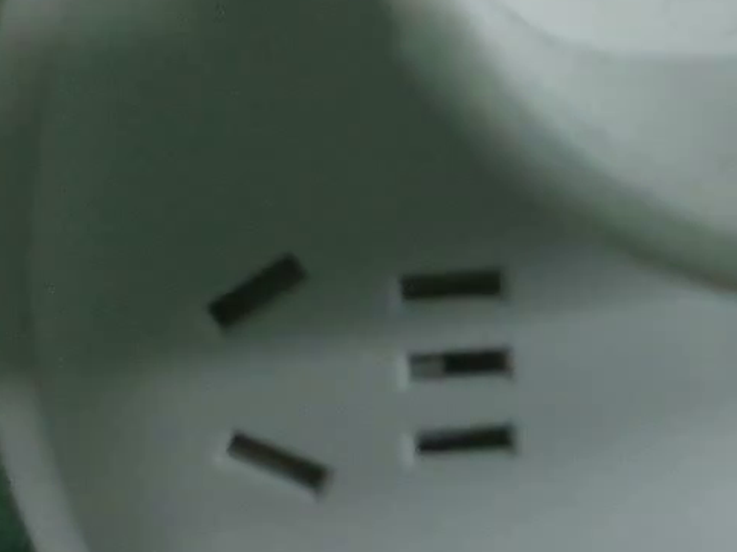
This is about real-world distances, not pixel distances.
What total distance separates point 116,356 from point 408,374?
0.070ft

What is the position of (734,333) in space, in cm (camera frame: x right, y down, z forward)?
(2.8, 0.4, 10.4)

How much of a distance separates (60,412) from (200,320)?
0.014 m

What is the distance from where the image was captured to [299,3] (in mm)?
98

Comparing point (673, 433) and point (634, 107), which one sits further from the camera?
point (673, 433)

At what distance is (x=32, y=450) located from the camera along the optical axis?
0.112m

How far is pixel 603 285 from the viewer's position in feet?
0.339

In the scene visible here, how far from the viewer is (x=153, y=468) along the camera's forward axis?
0.358 feet

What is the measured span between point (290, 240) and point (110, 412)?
0.064 ft

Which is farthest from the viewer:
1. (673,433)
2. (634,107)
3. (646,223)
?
(673,433)

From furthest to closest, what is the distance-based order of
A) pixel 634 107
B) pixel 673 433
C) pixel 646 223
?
1. pixel 673 433
2. pixel 634 107
3. pixel 646 223

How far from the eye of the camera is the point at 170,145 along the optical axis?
0.102m

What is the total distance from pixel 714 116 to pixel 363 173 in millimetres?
28

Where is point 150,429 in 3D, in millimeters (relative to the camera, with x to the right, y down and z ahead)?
(-16, 12, 108)

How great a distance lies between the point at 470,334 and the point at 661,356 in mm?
15

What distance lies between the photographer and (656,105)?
0.087 m

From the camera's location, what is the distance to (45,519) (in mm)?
114

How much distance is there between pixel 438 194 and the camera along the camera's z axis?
10.2 cm

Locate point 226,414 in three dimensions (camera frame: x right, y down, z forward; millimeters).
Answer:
(-11, 11, 107)

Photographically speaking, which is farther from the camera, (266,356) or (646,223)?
(266,356)

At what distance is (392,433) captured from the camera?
10.7 centimetres
